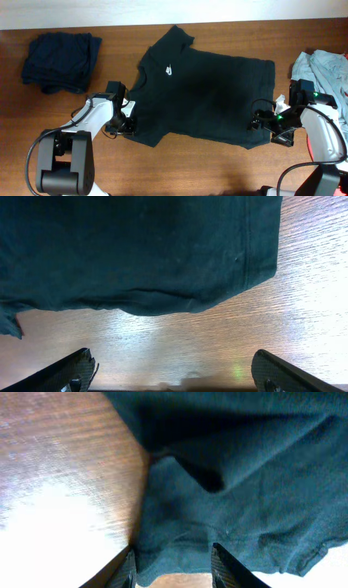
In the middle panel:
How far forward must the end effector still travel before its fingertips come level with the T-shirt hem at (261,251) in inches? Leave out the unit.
2.7

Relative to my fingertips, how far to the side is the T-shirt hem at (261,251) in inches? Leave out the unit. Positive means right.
2.8

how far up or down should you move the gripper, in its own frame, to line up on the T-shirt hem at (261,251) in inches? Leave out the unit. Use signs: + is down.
-1.7

